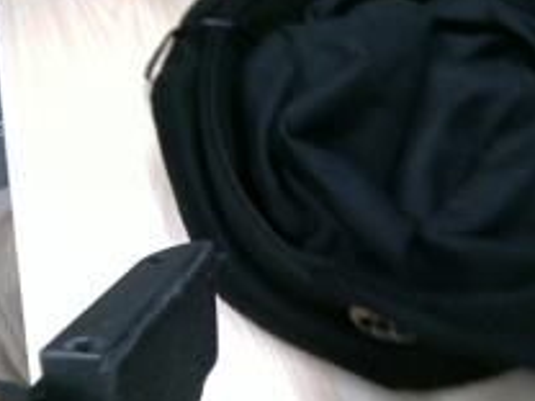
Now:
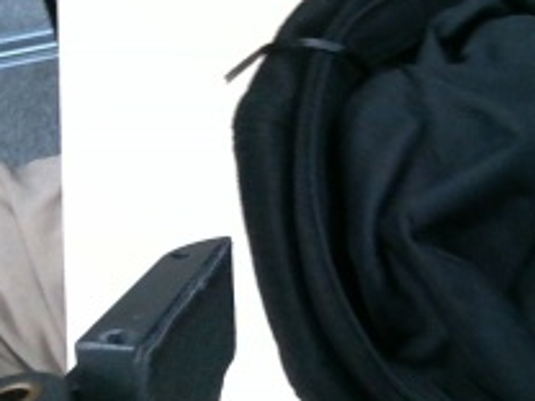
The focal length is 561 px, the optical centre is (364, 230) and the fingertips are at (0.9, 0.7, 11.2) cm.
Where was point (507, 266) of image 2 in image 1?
[378, 165]
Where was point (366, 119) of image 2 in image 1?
[255, 73]
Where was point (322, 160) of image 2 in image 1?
[223, 108]
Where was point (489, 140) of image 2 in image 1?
[346, 67]
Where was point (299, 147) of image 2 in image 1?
[202, 99]
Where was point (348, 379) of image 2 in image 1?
[258, 269]
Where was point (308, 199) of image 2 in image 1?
[213, 137]
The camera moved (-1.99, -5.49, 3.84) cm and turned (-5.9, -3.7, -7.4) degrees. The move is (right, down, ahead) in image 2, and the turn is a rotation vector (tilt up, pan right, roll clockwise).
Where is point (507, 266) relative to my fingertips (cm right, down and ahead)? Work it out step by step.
Match in image 1: (378, 165)
Lens distortion: small
With the camera's turn undone = (378, 165) rotated by (5.9, 3.7, 7.4) degrees = (427, 110)
Disparity in y = 110 - 266 = -156 px
Pixels from centre = 110 - 230 = -120 px
Depth = (focal length * move down - pixels from centre * move ahead) / disparity = (561 * (-5.49) - (-120) * 3.84) / (-156) = (-3079.89 - (-460.8)) / (-156) = -2619.09 / (-156) = 16.8 cm
Right of the camera = (x - centre x) * depth / focal length = (507 - 364) * 16.8 / 561 = 4.3 cm
Down from the camera = (y - centre y) * depth / focal length = (266 - 230) * 16.8 / 561 = 1.1 cm
From the fingertips = (right, down, depth) - fingertips = (4.3, 1.1, 16.8) - (0.9, 0.7, 11.2) = (3.4, 0.4, 5.6) cm
Between the fingers? no
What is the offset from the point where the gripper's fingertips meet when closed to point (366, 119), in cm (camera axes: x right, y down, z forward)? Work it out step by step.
Match in image 1: (255, 73)
Lens distortion: small
With the camera's turn undone = (255, 73) rotated by (5.9, 3.7, 7.4) degrees = (314, 0)
Disparity in y = 0 - 119 = -119 px
Pixels from centre = 0 - 230 = -230 px
Depth = (focal length * move down - pixels from centre * move ahead) / disparity = (561 * (-5.49) - (-230) * 3.84) / (-119) = (-3079.89 - (-883.2)) / (-119) = -2196.69 / (-119) = 18.5 cm
Right of the camera = (x - centre x) * depth / focal length = (366 - 364) * 18.5 / 561 = 0.1 cm
Down from the camera = (y - centre y) * depth / focal length = (119 - 230) * 18.5 / 561 = -3.7 cm
From the fingertips = (right, down, depth) - fingertips = (0.1, -3.7, 18.5) - (0.9, 0.7, 11.2) = (-0.8, -4.4, 7.3) cm
Between the fingers? no
